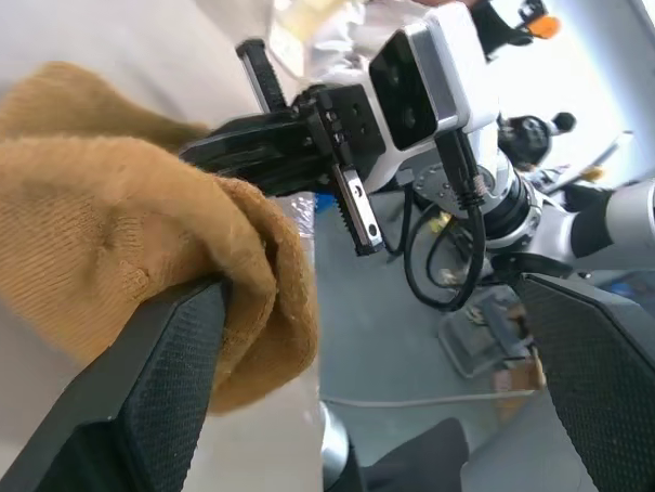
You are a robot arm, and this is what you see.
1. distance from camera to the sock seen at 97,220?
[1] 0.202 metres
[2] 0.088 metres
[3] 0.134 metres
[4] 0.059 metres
2
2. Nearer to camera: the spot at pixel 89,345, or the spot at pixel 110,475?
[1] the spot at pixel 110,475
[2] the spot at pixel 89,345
1
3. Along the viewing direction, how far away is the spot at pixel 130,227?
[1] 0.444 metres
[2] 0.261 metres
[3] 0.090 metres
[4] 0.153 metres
3
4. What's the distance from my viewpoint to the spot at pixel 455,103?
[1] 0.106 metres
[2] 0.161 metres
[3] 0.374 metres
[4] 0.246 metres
2
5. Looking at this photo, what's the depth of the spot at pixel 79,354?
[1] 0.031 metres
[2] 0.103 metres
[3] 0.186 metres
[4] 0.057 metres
2
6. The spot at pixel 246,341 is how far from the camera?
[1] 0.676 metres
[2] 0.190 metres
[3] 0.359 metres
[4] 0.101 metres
4
